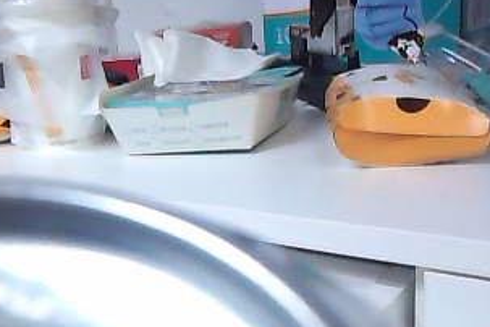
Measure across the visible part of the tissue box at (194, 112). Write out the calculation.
True span ~ 14.7 cm
Edges: (105, 119), (292, 106)
Span in the image = sqrt((292 - 105)**2 + (119 - 106)**2) = 187 px
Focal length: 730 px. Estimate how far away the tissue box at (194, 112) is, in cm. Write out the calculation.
Depth = focal length * true span / span in the image = 730 * 14.7 / 187 = 57.4 cm
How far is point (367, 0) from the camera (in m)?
0.807
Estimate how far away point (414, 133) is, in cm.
44.5
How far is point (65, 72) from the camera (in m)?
0.593
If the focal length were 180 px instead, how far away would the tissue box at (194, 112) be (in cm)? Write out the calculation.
Depth = focal length * true span / span in the image = 180 * 14.7 / 187 = 14.1 cm
